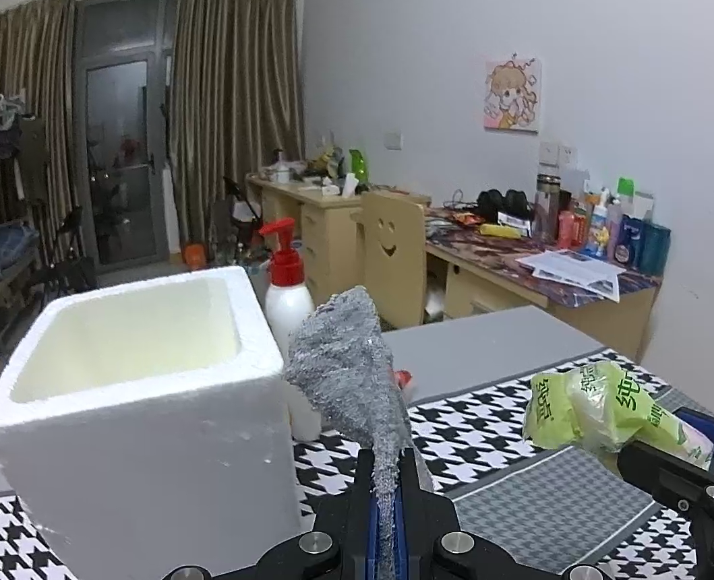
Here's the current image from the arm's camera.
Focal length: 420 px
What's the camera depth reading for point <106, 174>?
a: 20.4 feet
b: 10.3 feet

b: 10.3 feet

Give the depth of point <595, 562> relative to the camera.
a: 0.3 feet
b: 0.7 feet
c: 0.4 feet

b: 0.7 feet

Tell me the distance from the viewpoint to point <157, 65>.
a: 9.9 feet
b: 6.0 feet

a: 9.9 feet

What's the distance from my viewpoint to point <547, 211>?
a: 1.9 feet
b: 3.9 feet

b: 3.9 feet

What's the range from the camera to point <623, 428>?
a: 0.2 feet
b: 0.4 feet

b: 0.4 feet

